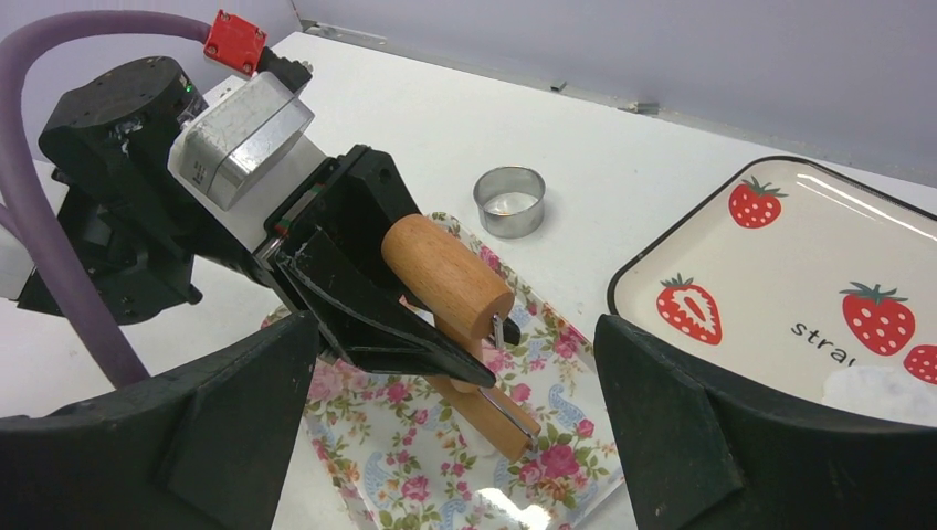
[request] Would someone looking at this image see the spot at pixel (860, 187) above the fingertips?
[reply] yes
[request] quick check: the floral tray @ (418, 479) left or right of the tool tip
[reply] left
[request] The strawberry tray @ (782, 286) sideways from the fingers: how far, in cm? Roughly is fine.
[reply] right 26
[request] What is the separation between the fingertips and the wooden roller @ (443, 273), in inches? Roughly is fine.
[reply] 2
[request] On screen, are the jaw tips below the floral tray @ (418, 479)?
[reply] no
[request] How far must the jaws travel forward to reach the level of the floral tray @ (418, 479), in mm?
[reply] 21
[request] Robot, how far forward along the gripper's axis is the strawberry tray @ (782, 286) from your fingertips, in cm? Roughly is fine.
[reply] 16
